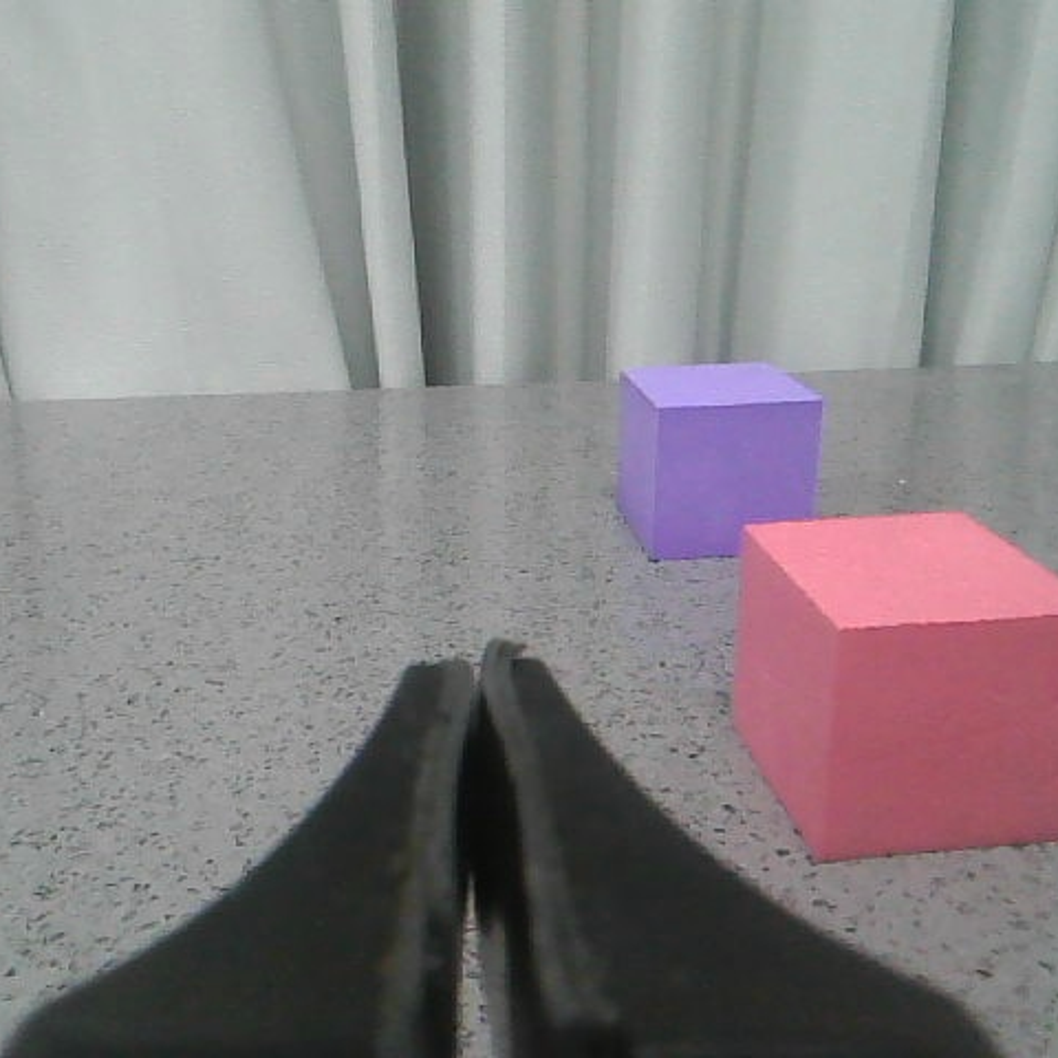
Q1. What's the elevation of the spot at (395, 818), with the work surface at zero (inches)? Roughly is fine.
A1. About 4 inches

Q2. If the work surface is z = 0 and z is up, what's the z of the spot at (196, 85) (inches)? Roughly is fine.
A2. About 7 inches

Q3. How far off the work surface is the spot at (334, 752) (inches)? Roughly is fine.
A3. About 0 inches

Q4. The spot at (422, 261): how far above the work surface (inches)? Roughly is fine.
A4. About 3 inches

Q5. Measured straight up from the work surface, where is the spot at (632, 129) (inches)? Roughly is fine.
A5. About 6 inches

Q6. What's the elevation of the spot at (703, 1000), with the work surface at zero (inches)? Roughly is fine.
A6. About 5 inches

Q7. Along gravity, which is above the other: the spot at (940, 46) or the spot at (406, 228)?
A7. The spot at (940, 46)

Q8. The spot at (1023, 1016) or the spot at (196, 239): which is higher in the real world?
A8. The spot at (196, 239)

